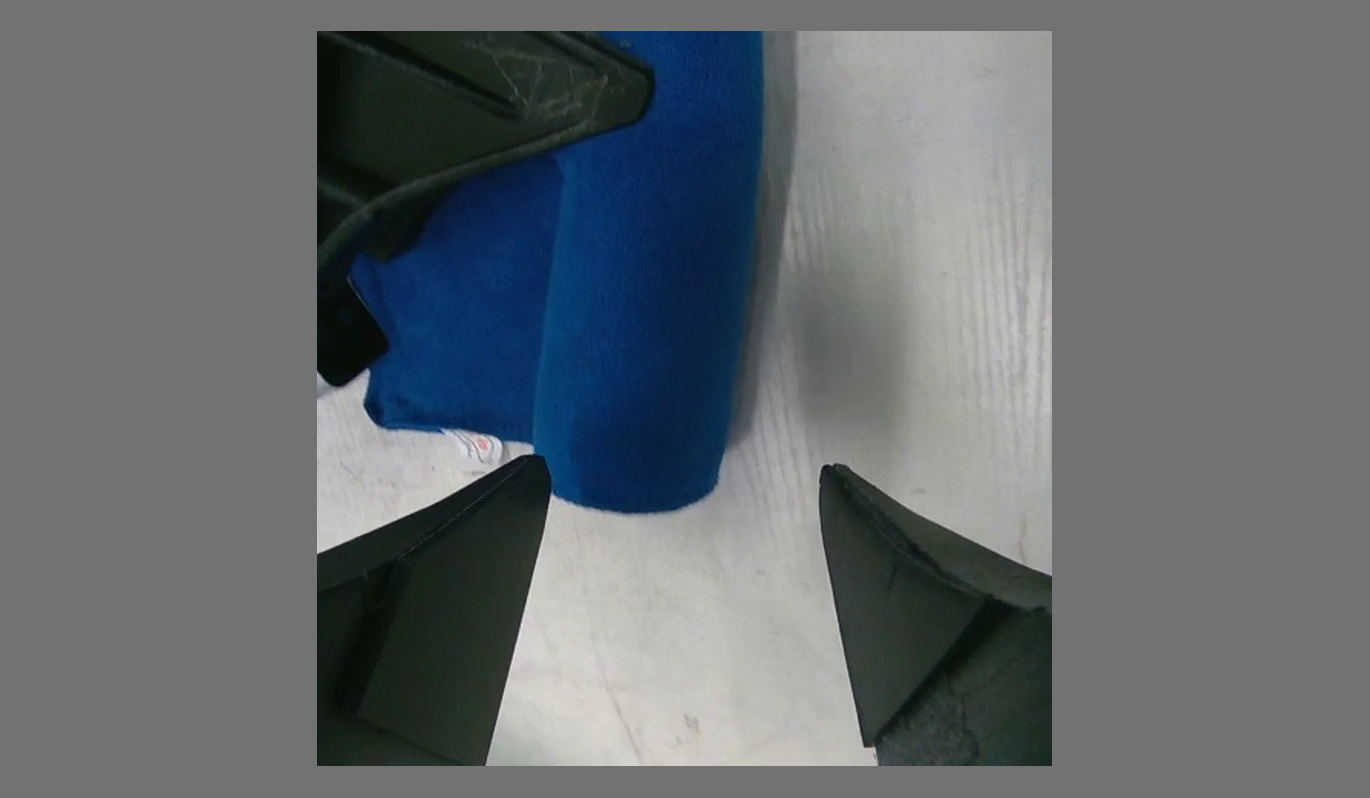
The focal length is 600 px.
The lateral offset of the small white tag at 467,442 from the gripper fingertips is 9.3 cm left.
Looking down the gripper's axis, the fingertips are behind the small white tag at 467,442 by 6.3 cm.
